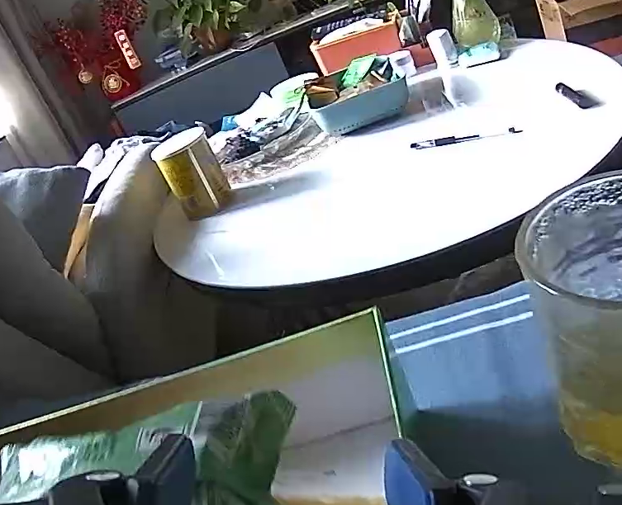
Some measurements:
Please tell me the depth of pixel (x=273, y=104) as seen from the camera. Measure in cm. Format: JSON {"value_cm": 111.4}
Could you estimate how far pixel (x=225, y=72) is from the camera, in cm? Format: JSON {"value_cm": 219.2}
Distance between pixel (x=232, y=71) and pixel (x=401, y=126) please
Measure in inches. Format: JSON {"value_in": 56.6}
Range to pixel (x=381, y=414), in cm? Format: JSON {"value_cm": 30.5}
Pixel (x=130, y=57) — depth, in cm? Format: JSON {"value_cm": 211.1}
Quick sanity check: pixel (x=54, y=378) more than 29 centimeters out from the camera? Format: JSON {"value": true}
